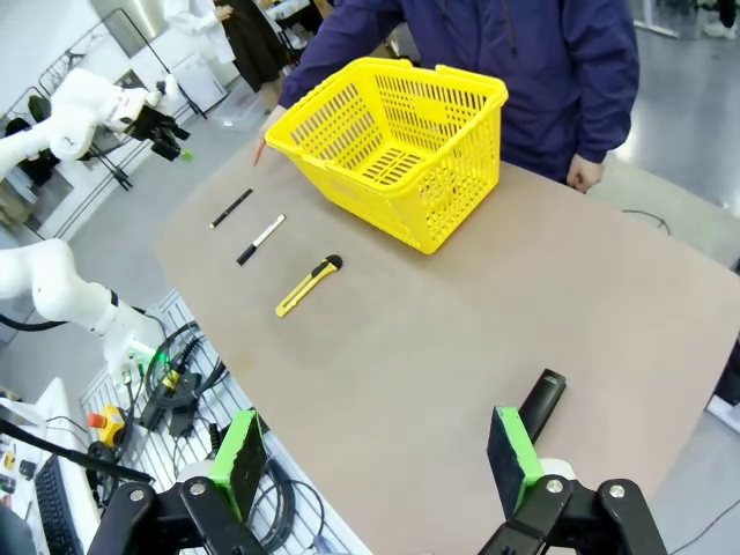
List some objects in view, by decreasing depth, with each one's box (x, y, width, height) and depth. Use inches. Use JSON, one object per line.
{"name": "black cylindrical object", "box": [138, 372, 37, 59], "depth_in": 33.5}
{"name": "yellow plastic basket", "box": [266, 58, 242, 195], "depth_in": 31.7}
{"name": "black keyboard", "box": [35, 456, 48, 99], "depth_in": 28.7}
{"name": "yellow utility knife", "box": [275, 254, 68, 64], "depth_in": 28.1}
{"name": "black cylindrical object", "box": [519, 369, 48, 74], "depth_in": 17.2}

